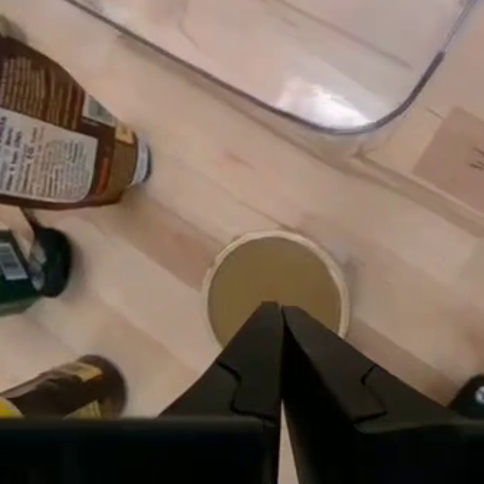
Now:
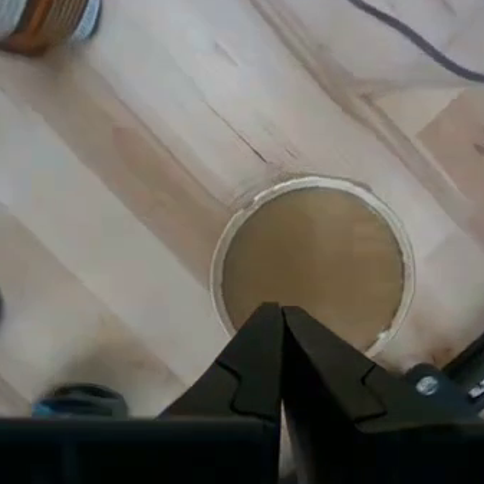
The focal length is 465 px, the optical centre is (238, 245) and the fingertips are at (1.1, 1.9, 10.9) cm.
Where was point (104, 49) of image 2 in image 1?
[157, 183]
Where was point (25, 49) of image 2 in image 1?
[106, 200]
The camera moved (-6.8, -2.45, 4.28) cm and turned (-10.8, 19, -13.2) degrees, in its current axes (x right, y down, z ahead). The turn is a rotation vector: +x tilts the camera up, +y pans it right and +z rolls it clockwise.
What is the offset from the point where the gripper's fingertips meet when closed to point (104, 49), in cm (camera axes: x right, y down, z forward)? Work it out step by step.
Match in image 1: (157, 183)
Lens distortion: small
Without the rotation = (157, 183) rotated by (10.8, -19, 13.2) degrees = (5, 37)
Parallax in x = 5 - 104 = -99 px
Pixels from centre = 5 - 238 = -233 px
Depth = (focal length · move right - pixels from centre · move ahead) / parallax = (465 · (-6.8) - (-233) · 4.28) / (-99) = (-3162 - (-997.24)) / (-99) = -2164.76 / (-99) = 21.9 cm
Right of the camera = (x - centre x) · depth / focal length = (104 - 238) · 21.9 / 465 = -6.3 cm
Down from the camera = (y - centre y) · depth / focal length = (49 - 245) · 21.9 / 465 = -9.2 cm
Offset = (right, down, depth) - fingertips = (-6.3, -9.2, 21.9) - (1.1, 1.9, 10.9) = (-7.4, -11.1, 11.0) cm
Between the fingers? no
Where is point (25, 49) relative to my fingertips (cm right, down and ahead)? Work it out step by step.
Match in image 1: (106, 200)
Lens distortion: small
Without the rotation = (106, 200) rotated by (10.8, -19, 13.2) degrees = (-67, 36)
Parallax in x = -67 - 25 = -92 px
Pixels from centre = -67 - 238 = -305 px
Depth = (focal length · move right - pixels from centre · move ahead) / parallax = (465 · (-6.8) - (-305) · 4.28) / (-92) = (-3162 - (-1305.4)) / (-92) = -1856.6 / (-92) = 20.2 cm
Right of the camera ≈ -9.3 cm
Down from the camera ≈ -8.6 cm
Offset = (right, down, depth) - fingertips = (-9.3, -8.6, 20.2) - (1.1, 1.9, 10.9) = (-10.4, -10.5, 9.3) cm
Between the fingers? no
